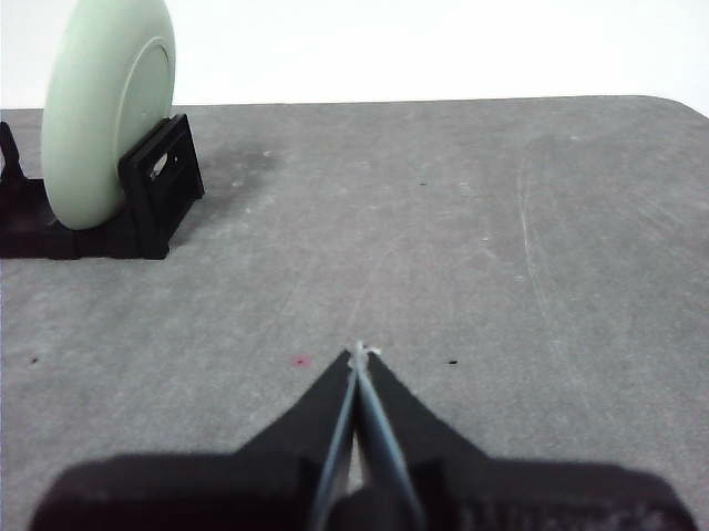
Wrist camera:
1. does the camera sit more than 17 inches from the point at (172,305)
no
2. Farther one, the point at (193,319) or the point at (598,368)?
the point at (193,319)
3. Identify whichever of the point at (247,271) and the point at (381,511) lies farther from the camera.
the point at (247,271)
